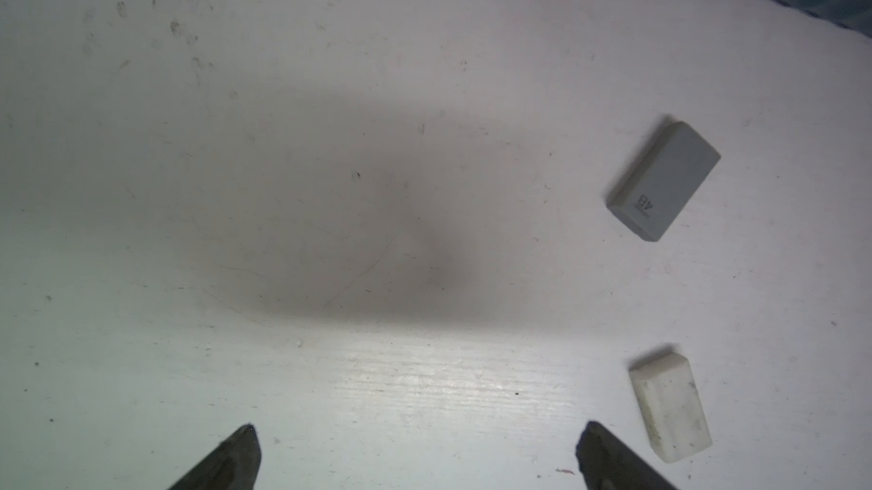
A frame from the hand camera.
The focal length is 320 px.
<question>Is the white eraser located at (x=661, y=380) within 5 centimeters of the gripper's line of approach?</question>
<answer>nope</answer>
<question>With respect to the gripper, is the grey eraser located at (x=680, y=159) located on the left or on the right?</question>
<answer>right</answer>
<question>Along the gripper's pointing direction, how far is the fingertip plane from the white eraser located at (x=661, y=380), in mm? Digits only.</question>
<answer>48</answer>
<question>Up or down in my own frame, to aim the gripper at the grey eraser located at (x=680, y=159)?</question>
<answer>up</answer>
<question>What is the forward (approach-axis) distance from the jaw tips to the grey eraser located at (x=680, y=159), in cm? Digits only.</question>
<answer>8.1</answer>
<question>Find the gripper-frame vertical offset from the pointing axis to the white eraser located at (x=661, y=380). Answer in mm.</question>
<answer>28 down</answer>
